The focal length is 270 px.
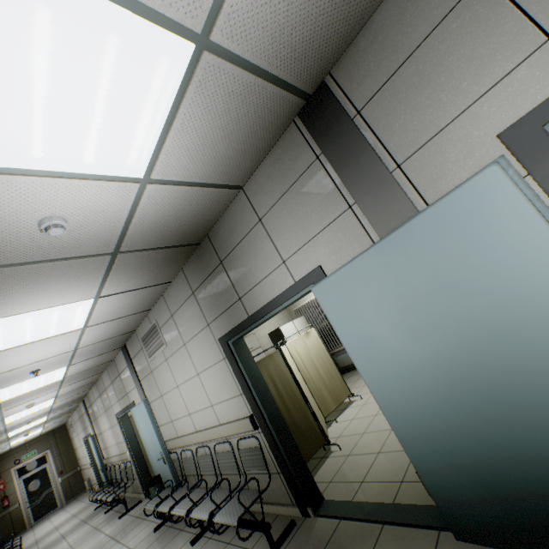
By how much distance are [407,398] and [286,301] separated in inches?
49.4

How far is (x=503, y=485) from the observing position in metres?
1.63

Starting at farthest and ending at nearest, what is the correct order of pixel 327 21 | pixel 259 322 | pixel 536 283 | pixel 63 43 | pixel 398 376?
pixel 259 322 → pixel 398 376 → pixel 327 21 → pixel 536 283 → pixel 63 43

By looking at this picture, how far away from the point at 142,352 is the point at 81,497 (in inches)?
483

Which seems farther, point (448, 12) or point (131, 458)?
point (131, 458)

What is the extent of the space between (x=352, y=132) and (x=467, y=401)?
1.90 m

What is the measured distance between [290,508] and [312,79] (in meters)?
4.29

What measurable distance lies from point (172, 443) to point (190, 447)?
1.98ft

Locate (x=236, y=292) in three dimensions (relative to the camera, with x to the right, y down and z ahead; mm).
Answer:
(-438, 202, 3148)

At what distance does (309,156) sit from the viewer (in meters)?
2.23

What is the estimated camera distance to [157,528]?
187 inches

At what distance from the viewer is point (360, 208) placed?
6.59 ft

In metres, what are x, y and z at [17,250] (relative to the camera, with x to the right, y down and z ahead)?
(-1.89, -0.18, 2.02)

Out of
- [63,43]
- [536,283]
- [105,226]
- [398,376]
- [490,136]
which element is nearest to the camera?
[63,43]

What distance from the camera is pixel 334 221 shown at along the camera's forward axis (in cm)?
219

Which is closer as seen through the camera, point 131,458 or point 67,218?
point 67,218

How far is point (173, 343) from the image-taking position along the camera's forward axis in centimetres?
441

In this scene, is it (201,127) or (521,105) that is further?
(201,127)

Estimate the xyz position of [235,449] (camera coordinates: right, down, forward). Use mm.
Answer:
(-536, 2397, 3770)

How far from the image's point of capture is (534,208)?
1273 millimetres

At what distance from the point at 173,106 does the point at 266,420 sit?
3180 mm

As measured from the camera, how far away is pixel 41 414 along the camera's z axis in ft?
27.3

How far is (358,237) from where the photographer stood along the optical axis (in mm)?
2084
